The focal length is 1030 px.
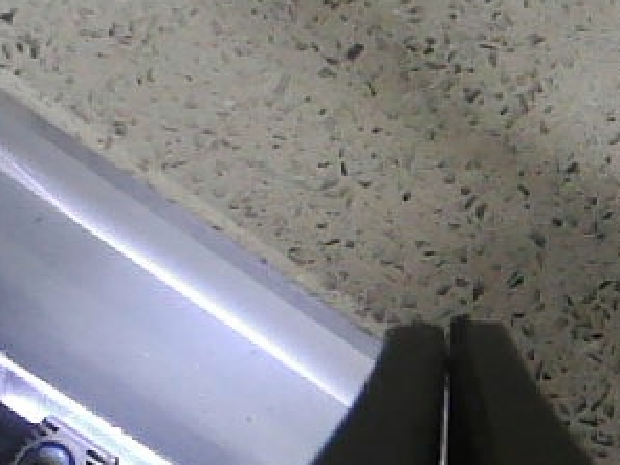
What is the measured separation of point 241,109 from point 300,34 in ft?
0.063

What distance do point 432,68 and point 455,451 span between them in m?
0.120

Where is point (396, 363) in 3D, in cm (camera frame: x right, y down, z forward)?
(0.9, 1.3, 10.2)

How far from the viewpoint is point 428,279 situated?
0.612 ft

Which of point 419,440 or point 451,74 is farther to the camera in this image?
point 451,74

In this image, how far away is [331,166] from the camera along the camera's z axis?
19.2 cm

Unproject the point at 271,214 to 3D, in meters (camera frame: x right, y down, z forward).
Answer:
(-0.007, -0.003, 0.191)

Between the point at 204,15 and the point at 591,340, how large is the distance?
0.096 meters

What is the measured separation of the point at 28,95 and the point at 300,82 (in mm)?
50

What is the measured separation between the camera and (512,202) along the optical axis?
0.621 ft

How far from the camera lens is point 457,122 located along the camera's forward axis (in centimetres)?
19.4

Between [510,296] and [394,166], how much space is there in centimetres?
3.2

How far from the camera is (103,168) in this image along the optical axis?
0.656 feet

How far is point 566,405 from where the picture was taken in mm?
181

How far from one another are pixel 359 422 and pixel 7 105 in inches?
5.29

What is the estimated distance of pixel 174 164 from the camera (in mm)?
195

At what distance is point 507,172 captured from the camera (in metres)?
0.191

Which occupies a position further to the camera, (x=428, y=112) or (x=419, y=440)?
(x=428, y=112)

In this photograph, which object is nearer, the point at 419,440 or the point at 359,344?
the point at 419,440

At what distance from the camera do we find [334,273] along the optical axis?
0.188 meters

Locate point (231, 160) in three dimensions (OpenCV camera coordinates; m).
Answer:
(-0.014, -0.013, 0.194)
